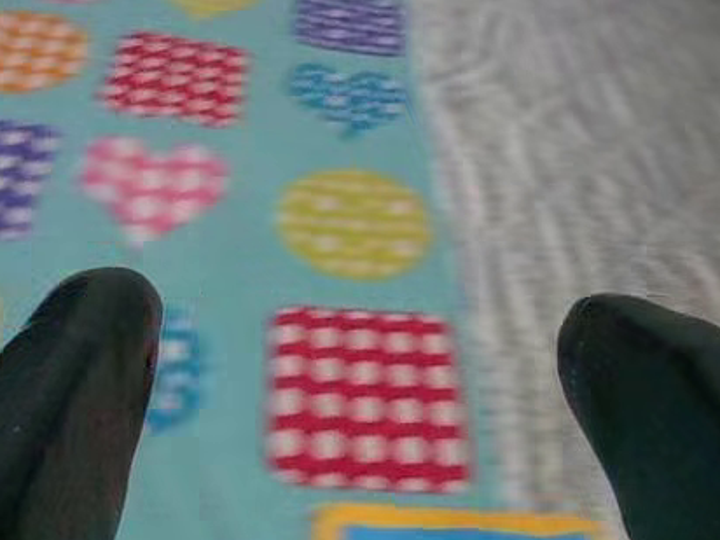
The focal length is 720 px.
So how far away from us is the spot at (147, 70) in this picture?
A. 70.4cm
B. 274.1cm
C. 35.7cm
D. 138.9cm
A
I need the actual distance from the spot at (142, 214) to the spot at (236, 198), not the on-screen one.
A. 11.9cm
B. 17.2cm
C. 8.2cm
C
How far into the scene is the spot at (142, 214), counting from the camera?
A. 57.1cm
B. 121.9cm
A
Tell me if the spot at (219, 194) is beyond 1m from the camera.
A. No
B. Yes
A
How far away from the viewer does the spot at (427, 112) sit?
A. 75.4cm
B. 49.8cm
A
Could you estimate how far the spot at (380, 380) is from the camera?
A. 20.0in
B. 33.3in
A
